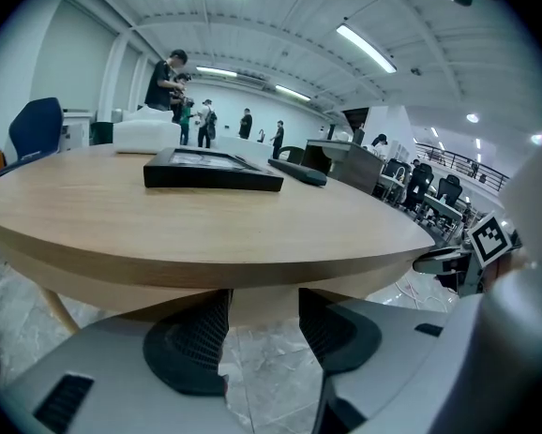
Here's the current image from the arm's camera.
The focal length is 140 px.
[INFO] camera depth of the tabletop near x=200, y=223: 5.9 cm
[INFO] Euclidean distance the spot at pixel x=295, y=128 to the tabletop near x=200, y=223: 599.2 cm
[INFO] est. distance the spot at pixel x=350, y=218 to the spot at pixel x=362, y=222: 1.6 cm
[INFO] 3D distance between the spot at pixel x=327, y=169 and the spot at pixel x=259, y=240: 194.4 cm
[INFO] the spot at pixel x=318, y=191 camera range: 19.8 cm
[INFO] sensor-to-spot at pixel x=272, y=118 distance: 465.4 cm
